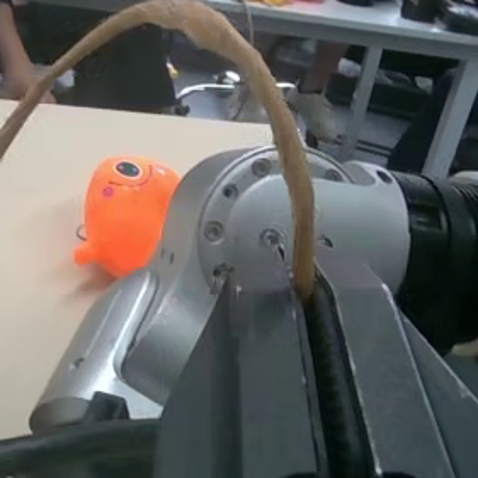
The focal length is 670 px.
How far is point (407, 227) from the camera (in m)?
0.22
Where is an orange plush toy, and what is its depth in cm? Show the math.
Position in the image: (131, 191)
Opposite edges: (106, 269), (141, 159)
Size in the image = sqrt((141 - 106)**2 + (269 - 159)**2) = 115 px
Actual size ~ 8.0 cm
Distance = focal length * actual size / size in the image = 670 * 8.0 / 115 = 46.6 cm
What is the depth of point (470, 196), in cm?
24.1
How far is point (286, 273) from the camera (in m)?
0.08
